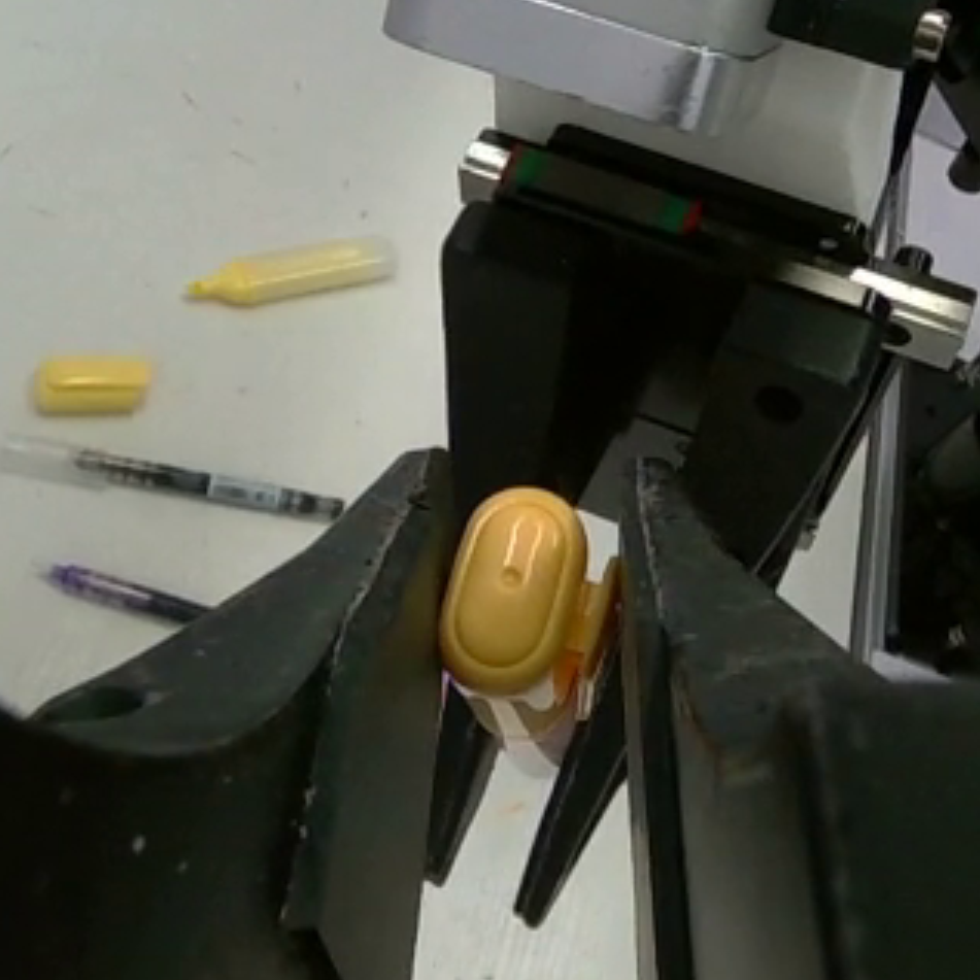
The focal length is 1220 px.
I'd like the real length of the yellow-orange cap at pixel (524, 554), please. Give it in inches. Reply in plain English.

Around 0.9 in, longest side.

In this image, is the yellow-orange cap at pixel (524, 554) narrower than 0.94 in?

yes

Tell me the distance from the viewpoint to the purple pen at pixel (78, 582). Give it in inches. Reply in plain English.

18.6 in, roughly.

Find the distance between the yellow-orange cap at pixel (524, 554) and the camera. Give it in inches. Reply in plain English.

I'd say 5.0 in.

